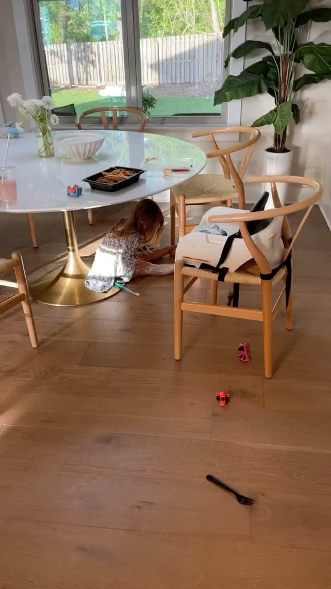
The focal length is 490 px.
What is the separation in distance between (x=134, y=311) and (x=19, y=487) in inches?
44.4

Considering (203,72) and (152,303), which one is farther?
(203,72)

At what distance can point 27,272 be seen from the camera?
9.71 feet

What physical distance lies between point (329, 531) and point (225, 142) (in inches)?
121

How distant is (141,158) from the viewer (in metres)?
2.49

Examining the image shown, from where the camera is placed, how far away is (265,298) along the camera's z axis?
1.89m

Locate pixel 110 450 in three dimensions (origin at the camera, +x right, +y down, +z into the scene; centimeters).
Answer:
(-19, 54, 173)

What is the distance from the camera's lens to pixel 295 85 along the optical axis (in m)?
3.42

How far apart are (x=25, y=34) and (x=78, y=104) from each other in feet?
2.06

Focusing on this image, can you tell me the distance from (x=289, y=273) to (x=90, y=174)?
0.99 m

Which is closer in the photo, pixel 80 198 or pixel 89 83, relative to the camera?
pixel 80 198

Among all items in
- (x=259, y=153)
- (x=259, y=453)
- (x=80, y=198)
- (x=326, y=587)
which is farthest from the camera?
(x=259, y=153)

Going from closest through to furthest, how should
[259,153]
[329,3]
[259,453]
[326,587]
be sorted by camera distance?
[326,587], [259,453], [329,3], [259,153]

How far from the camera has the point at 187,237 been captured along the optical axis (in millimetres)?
1949

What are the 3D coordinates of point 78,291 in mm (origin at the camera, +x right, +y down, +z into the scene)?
(-471, -16, 2682)

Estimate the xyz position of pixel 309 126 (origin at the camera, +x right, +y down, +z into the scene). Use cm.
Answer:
(109, -126, 372)

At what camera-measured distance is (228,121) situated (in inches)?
150

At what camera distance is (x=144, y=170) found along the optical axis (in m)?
2.27

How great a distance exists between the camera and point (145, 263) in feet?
9.34

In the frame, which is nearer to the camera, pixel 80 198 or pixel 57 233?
pixel 80 198

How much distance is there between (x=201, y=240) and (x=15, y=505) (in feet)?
3.70

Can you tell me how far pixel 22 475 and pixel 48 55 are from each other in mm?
3415

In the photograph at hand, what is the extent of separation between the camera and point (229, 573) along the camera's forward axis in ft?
4.39
